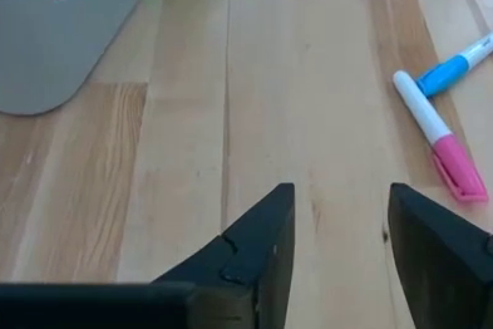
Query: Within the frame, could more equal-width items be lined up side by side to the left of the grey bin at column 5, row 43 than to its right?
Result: no
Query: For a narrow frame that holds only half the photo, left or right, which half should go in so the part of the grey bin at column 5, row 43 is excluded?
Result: right
